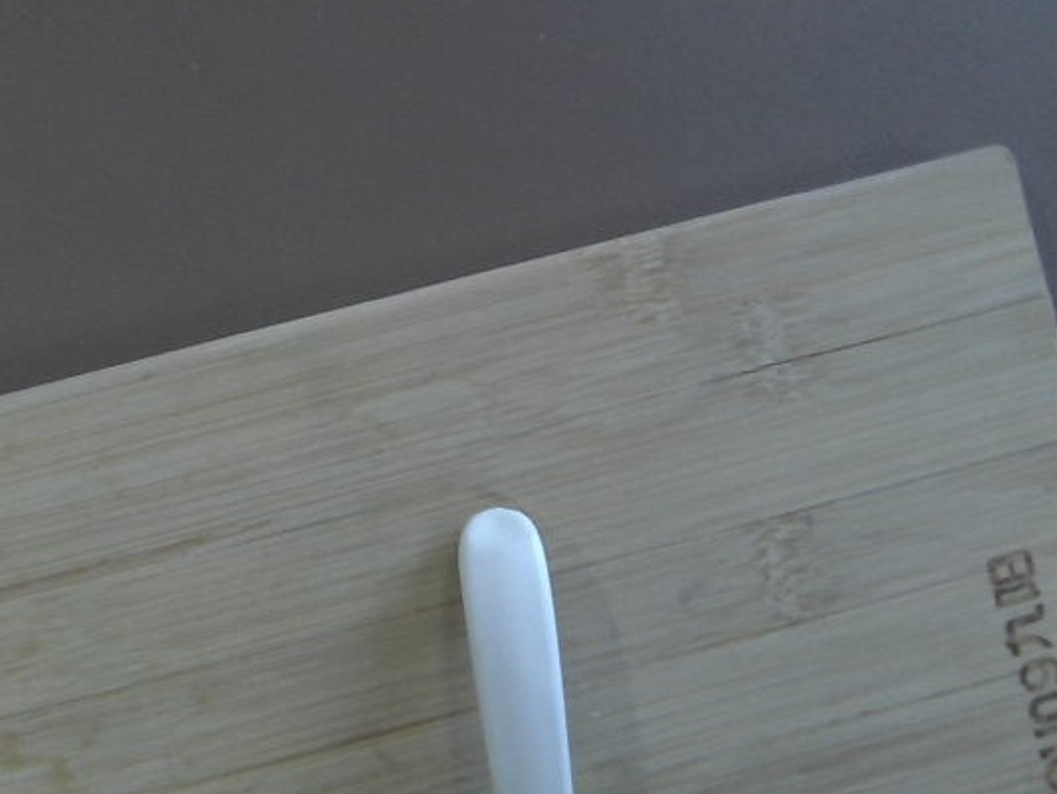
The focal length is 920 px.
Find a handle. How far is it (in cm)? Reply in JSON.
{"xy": [508, 602], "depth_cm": 17.8}
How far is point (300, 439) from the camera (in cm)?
19.0
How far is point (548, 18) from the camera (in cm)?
20.7
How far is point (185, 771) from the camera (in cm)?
18.6
